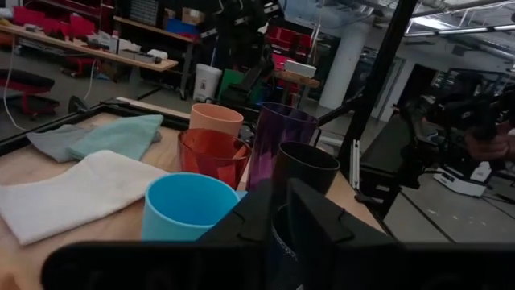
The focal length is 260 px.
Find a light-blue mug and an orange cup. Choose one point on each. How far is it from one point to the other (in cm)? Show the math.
Light-blue mug: pixel (190, 200), depth ~ 28.1 cm
Orange cup: pixel (220, 123), depth ~ 35.9 cm
Gap across the image ~ 9.2 cm
Depth gap = 35.9 - 28.1 = 7.8 cm
Straight-line distance = sqrt(gap across the image**2 + depth gap**2) = sqrt(9.2**2 + 7.8**2) = 12.1 cm
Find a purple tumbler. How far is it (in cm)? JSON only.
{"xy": [286, 124], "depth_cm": 36.7}
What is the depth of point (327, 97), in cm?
539.8
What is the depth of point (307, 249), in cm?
7.7
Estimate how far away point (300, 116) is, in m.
0.42
